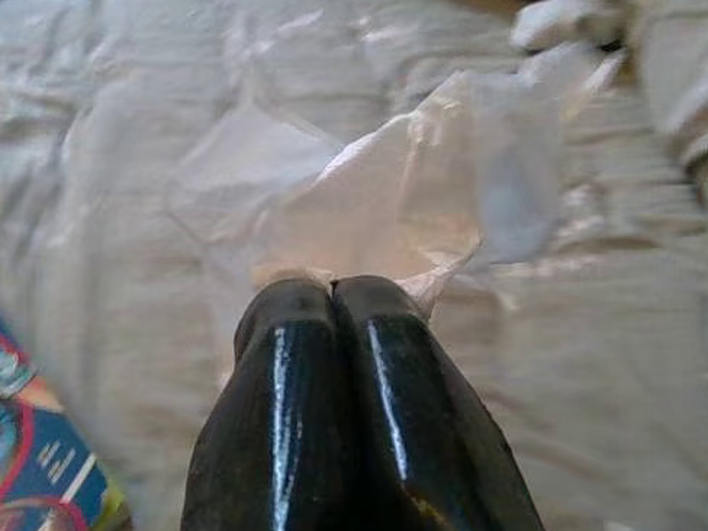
Query: Range to the surface at (x=595, y=74)?
Result: 60.0 centimetres
Query: Pick the farther one: the surface at (x=594, y=459) or the surface at (x=64, y=50).
Result: the surface at (x=64, y=50)
Query: The surface at (x=138, y=421) is less than 50 centimetres from camera, true? Yes or no?
Result: yes
Query: Estimate the true distance between the surface at (x=80, y=247) and the surface at (x=594, y=459).
Result: 34.0 centimetres
